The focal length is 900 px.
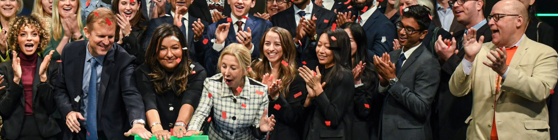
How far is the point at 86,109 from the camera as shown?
5.43 metres

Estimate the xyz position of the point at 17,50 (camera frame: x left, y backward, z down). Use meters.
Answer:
(1.68, -5.62, -0.12)

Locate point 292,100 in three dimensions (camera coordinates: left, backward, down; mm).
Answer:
(-81, -5573, 185)

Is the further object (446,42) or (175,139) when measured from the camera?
(446,42)

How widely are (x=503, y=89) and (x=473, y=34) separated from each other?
353 mm

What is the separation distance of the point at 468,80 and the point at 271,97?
115cm

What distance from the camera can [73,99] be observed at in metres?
5.40

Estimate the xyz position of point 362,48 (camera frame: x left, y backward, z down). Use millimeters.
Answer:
(-520, -5786, -138)

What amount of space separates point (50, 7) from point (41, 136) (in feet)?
4.42

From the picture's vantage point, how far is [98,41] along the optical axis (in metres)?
5.33

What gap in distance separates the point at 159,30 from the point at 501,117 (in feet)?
6.73

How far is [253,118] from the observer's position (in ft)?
17.3

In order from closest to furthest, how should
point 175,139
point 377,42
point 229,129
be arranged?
point 175,139 < point 229,129 < point 377,42

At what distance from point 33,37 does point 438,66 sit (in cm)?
253

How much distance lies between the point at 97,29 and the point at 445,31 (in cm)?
239

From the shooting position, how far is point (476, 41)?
17.6ft

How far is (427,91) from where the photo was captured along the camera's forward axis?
5.64 m

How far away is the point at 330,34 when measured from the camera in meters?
5.57

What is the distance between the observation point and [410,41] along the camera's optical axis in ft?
19.4

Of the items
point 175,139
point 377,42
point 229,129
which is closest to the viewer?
point 175,139

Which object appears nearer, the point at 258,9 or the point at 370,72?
the point at 370,72

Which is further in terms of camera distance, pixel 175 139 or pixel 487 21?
pixel 487 21

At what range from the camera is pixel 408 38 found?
19.4ft
